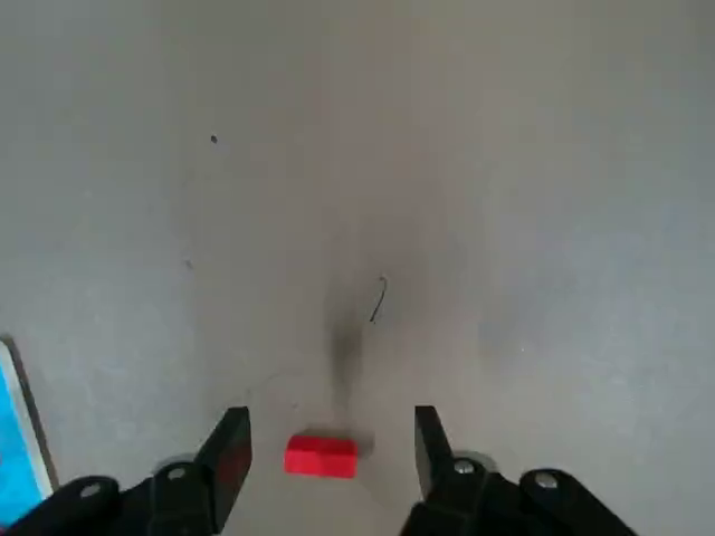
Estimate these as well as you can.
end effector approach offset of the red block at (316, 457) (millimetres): 32
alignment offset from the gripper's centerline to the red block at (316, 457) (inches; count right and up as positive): -0.4, -1.3
